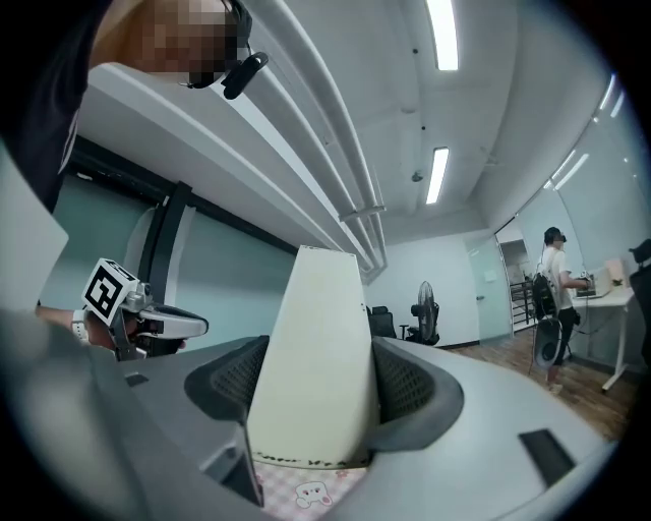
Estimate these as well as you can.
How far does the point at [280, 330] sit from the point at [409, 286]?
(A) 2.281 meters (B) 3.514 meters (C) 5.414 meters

(B) 3.514 meters

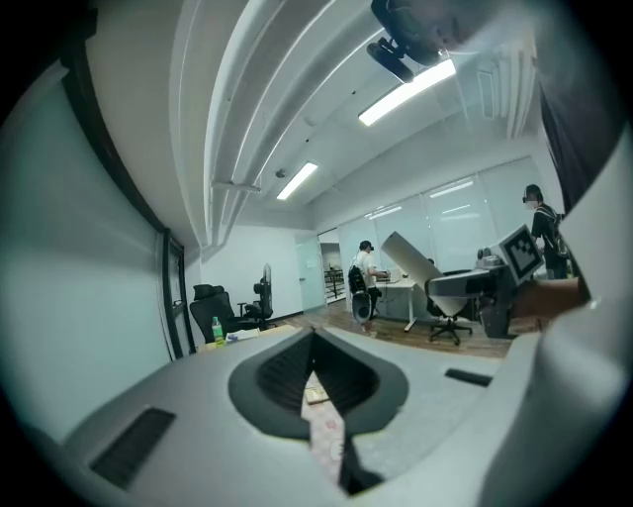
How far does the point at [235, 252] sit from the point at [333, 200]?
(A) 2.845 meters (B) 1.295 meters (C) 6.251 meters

(A) 2.845 meters

